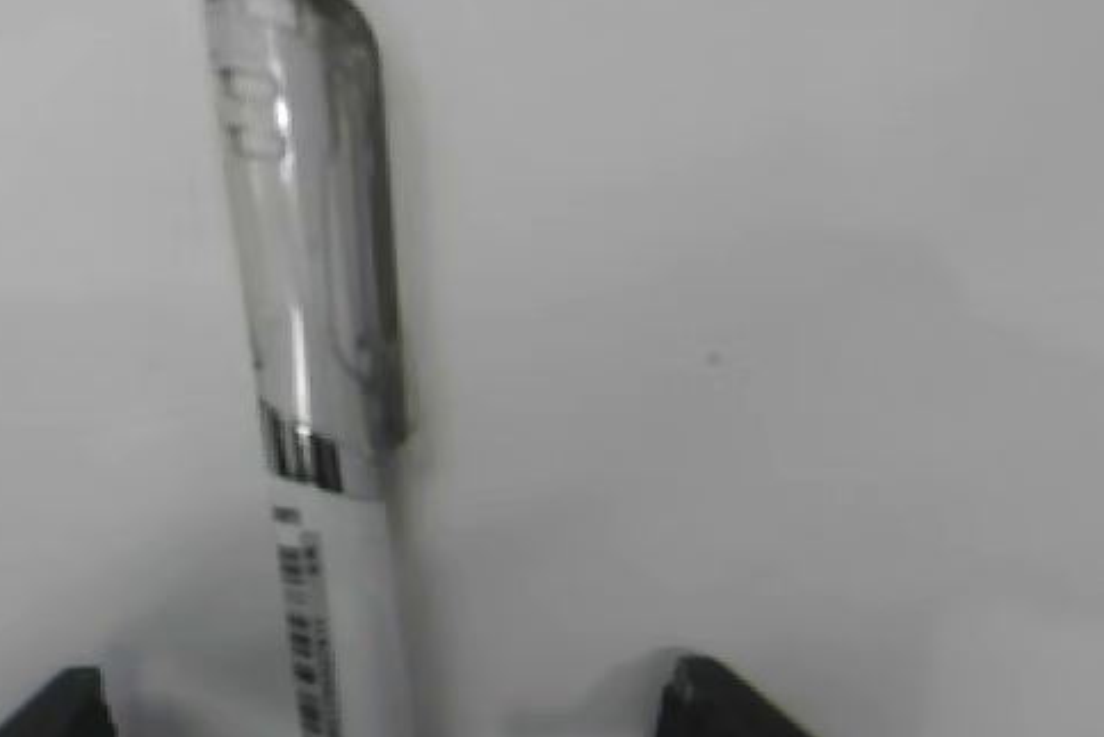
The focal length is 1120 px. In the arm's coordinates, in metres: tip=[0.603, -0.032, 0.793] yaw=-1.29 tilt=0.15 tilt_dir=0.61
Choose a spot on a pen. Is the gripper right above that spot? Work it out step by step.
Pen: pixel (329, 530)
Spot straight below the gripper: (379, 696)
Error right in the image ≈ -0.005 m
Error up in the image ≈ 0.021 m
Image right, in the arm's axes = (cos(yaw), sin(yaw)) = (cos(-1.29), sin(-1.29)) = (0.277, -0.961)
Image up, in the arm's axes = (-sin(yaw), cos(yaw)) = (0.961, 0.277)
Move = error right × image right + error up × image up = -0.005 × (0.277, -0.961) + 0.021 × (0.961, 0.277) = (0.019, 0.011) m
New position = tip + move = (0.603, -0.032) + (0.019, 0.011) = (0.622, -0.021) m
Length of the move = √(0.019² + 0.011²) = 0.022 m
Lined up (within 0.02 m)? 0.022 ≥ 0.02, so no
